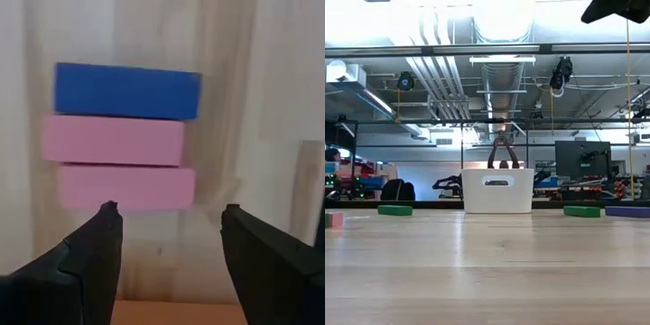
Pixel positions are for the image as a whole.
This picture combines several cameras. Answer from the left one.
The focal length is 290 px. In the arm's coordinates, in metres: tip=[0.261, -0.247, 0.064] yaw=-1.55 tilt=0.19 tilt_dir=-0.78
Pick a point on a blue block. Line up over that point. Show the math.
Blue block: pixel (126, 92)
Spot straight below the gripper: (151, 179)
Offset right in the image ≈ -0.013 m
Offset up in the image ≈ 0.046 m
Image right, in the arm's axes = (cos(yaw), sin(yaw)) = (cos(-1.55), sin(-1.55)) = (0.021, -1.000)
Image up, in the arm's axes = (-sin(yaw), cos(yaw)) = (1.000, 0.021)
Move = offset right × image right + offset up × image up = -0.013 × (0.021, -1.000) + 0.046 × (1.000, 0.021) = (0.046, 0.014) m
Target = tip + move = (0.261, -0.247) + (0.046, 0.014) = (0.307, -0.233) m
Length of the move = √(0.046² + 0.014²) = 0.048 m
Already lined up (within 0.02 m)? 0.048 ≥ 0.02, so no
